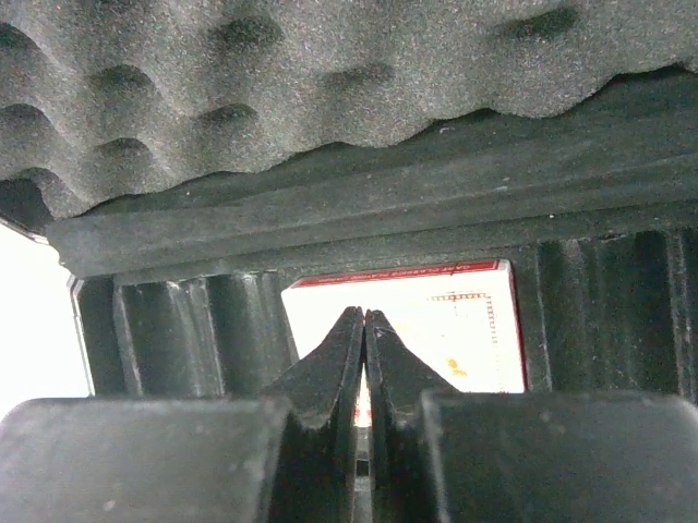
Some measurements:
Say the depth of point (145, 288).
It's about 24.1 centimeters away.
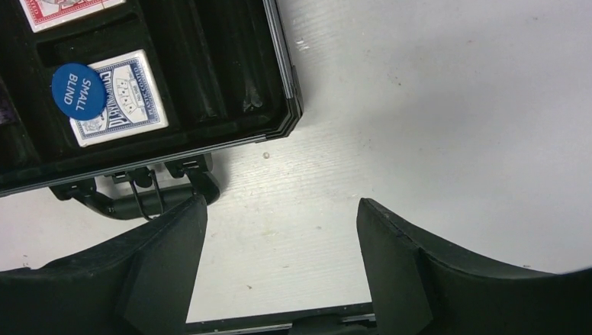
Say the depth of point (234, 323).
It's about 37.7 centimeters away.
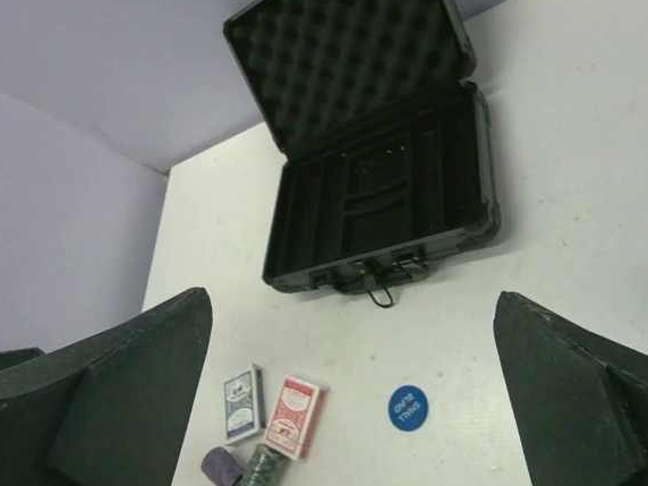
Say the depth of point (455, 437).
It's about 49.5 centimeters away.
